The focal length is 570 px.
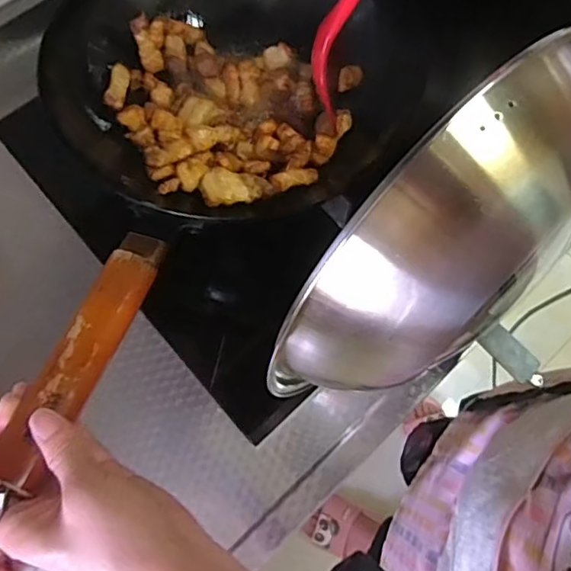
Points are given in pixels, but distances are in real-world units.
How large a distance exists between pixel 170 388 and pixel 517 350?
0.304m

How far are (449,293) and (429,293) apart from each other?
0.012m

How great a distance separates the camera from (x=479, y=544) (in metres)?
0.411

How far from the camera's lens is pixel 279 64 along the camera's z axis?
1.792 feet

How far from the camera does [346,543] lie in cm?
115.5

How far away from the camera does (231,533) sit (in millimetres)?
629

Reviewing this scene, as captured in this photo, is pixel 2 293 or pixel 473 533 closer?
pixel 473 533

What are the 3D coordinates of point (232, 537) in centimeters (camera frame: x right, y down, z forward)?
(-5.3, 25.8, 62.7)

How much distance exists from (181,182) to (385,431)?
28.1 centimetres

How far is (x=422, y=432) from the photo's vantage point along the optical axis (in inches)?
35.73

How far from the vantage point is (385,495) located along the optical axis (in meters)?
1.196

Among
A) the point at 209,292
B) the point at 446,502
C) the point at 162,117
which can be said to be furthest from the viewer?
the point at 209,292

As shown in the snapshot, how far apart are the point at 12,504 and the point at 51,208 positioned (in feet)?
1.149

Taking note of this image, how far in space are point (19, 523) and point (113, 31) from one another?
1.428 feet

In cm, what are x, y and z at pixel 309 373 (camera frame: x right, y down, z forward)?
(1.6, 5.4, 36.9)

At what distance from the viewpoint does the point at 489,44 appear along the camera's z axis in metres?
0.723

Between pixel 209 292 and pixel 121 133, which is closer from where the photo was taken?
pixel 121 133

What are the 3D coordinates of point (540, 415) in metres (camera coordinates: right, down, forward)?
(0.198, 0.099, 0.444)

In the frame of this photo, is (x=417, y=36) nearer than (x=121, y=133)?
No

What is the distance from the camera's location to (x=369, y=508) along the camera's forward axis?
3.864 ft

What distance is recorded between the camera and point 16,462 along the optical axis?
0.313 meters

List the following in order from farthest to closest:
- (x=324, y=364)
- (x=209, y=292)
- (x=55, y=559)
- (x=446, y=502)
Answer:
1. (x=209, y=292)
2. (x=446, y=502)
3. (x=324, y=364)
4. (x=55, y=559)

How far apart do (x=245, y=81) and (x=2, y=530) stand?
15.87 inches
